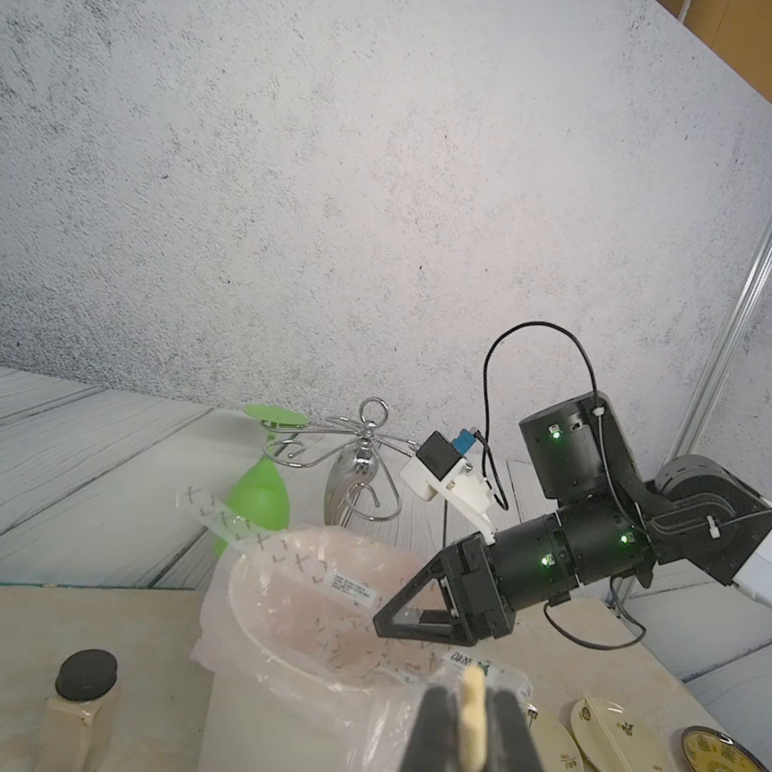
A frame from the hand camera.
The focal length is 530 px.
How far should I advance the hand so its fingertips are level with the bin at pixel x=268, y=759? 6.1 inches
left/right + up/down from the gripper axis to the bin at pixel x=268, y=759 left by 4.9 inches / down by 10.5 inches
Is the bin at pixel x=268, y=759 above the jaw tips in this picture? no
